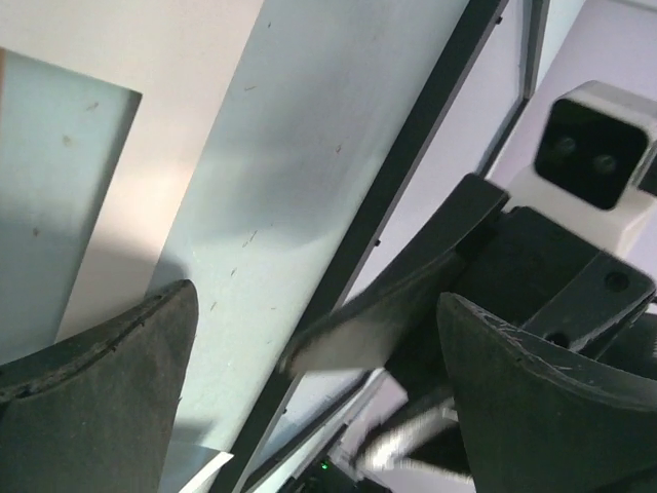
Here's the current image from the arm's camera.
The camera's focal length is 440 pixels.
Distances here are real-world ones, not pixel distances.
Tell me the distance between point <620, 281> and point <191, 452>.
Best guess: 21.3 centimetres.

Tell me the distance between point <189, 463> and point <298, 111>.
Best guess: 19.0 centimetres.

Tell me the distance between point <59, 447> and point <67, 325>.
Best guess: 4.7 centimetres.

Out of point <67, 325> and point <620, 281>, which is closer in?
Point <67, 325> is closer.

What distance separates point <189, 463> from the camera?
The depth is 22.9 centimetres.

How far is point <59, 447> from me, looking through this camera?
Point <59, 447> sits about 7.1 centimetres away.

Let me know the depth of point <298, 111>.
I'd say 15.2 centimetres.

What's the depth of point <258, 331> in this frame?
Point <258, 331> sits about 22.3 centimetres away.

